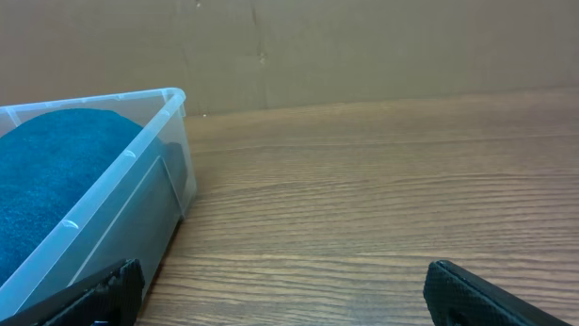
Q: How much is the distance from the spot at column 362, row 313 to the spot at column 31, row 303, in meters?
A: 0.224
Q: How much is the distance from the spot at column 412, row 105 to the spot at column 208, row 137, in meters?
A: 0.385
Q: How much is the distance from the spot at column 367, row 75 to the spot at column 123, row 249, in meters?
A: 0.507
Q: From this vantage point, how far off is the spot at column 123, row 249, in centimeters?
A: 24.9
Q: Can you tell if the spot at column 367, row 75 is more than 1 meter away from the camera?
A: No
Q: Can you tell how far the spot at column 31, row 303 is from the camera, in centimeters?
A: 14.9
